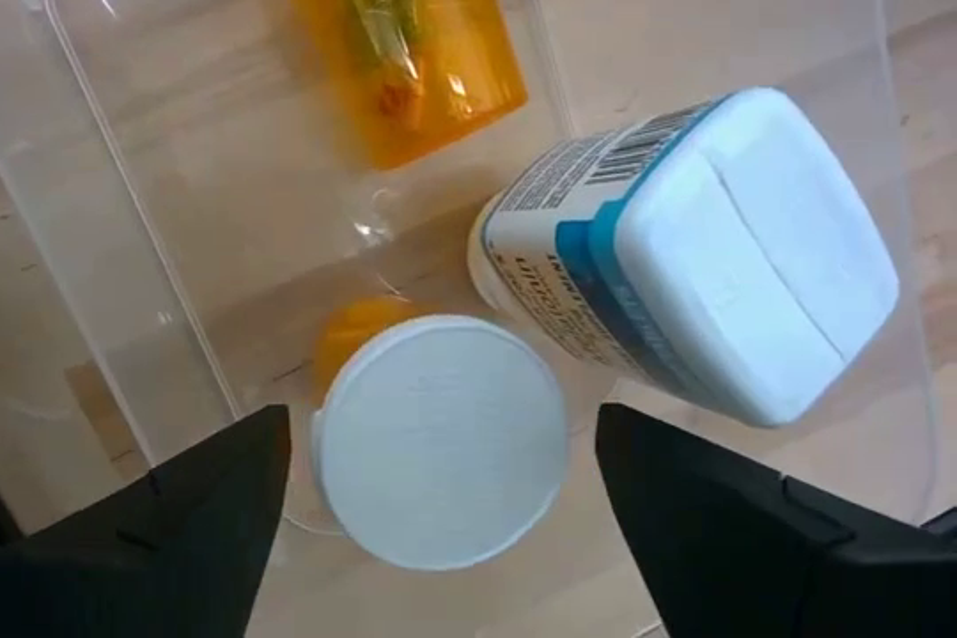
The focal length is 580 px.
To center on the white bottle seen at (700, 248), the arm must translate right.
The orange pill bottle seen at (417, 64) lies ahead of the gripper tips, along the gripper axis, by 0.043 meters.
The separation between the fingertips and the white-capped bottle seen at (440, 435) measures 0.005 meters.
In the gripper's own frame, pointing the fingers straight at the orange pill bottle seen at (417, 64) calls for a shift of 0.005 meters to the left and 0.066 meters up.
